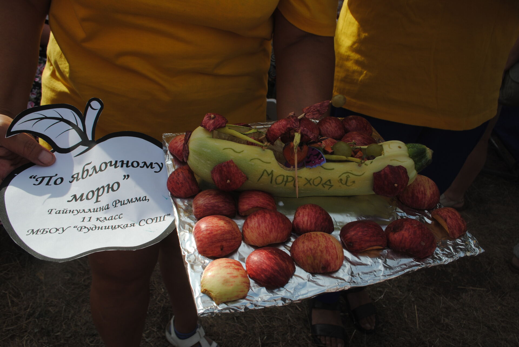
The distance separating the peeled apple piece @ (225,280) and the zucchini boat @ (285,176) is roughly 174 mm.
The physical width of the peeled apple piece comes out to 56 mm.
At full length, the zucchini boat measures close to 321 mm.
Side to side, the width of the black sandal @ (325,327) is about 81 mm.
